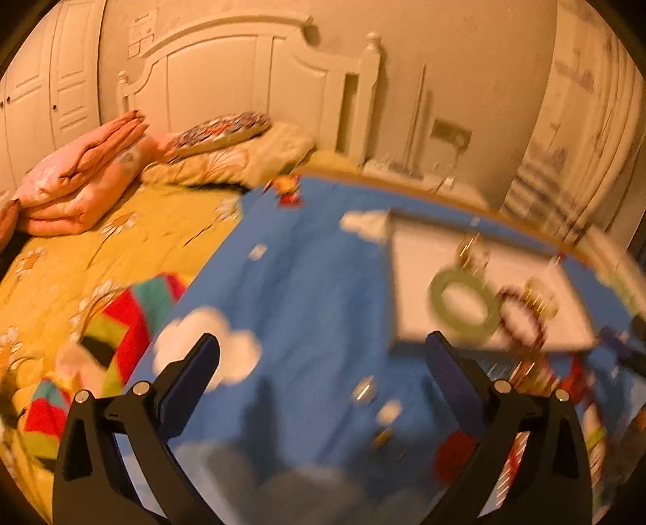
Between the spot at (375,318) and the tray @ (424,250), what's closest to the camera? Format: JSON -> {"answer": "spot at (375,318)"}
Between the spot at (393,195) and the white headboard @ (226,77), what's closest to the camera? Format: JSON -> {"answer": "spot at (393,195)"}
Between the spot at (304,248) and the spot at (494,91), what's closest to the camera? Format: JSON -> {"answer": "spot at (304,248)"}
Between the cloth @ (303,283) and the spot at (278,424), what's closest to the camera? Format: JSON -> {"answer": "spot at (278,424)"}
